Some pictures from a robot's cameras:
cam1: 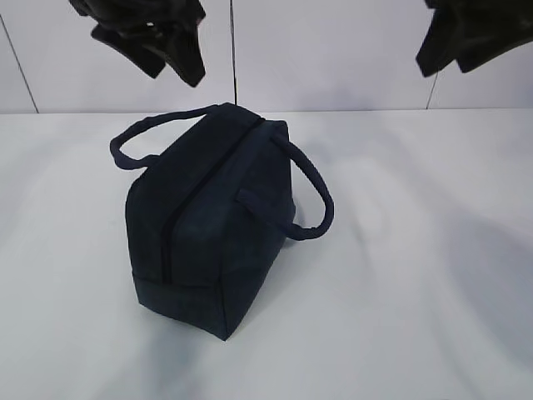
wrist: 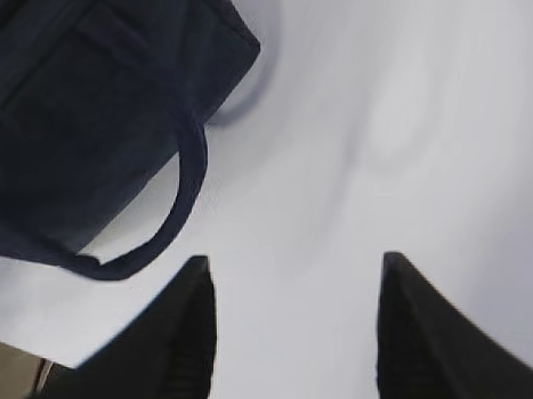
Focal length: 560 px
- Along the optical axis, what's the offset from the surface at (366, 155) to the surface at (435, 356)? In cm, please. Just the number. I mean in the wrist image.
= -33.4
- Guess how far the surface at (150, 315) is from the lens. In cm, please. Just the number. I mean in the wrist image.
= 9.3
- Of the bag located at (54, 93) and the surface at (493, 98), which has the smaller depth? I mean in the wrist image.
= bag located at (54, 93)
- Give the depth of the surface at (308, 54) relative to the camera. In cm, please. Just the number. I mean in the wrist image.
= 42.1
